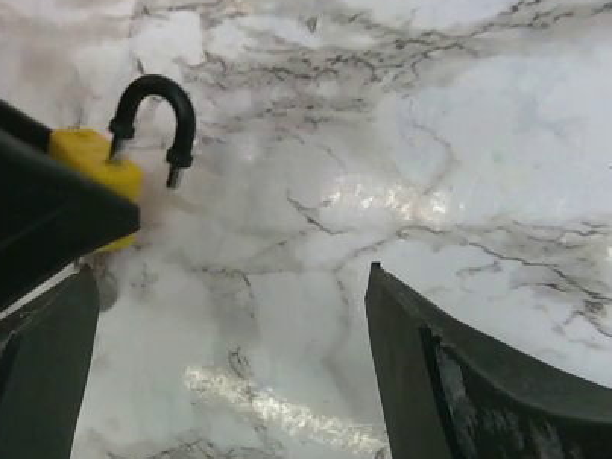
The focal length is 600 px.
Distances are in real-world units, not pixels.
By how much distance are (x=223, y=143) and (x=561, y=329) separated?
0.156 m

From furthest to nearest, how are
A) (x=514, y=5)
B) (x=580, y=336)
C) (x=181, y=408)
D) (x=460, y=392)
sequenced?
(x=181, y=408) > (x=514, y=5) > (x=580, y=336) > (x=460, y=392)

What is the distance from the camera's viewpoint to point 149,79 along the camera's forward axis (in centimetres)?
21.9

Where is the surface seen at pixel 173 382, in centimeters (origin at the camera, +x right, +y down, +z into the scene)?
(-5.9, 6.8, 26.5)

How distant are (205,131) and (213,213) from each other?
0.129ft

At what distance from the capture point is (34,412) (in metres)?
0.103

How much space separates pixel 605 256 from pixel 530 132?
0.166 ft

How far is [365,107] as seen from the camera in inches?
9.82

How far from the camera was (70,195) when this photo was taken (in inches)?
8.09

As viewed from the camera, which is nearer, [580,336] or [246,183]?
[580,336]

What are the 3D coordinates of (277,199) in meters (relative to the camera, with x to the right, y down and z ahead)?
(-0.013, -0.013, 0.258)

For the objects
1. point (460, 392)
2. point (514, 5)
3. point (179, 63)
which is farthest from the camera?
point (179, 63)

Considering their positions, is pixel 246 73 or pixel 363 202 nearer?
pixel 363 202

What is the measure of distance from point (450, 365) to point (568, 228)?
146 millimetres

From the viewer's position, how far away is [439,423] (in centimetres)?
9.8

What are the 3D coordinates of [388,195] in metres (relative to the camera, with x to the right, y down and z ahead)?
(0.032, -0.014, 0.242)

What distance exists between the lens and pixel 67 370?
121 millimetres

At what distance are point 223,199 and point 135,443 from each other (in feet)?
0.387

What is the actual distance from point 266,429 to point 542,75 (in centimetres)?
17.6

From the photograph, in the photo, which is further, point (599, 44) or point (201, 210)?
point (201, 210)

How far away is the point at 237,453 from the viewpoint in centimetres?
25.1

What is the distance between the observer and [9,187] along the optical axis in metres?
0.184

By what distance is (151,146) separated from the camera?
11.20 inches
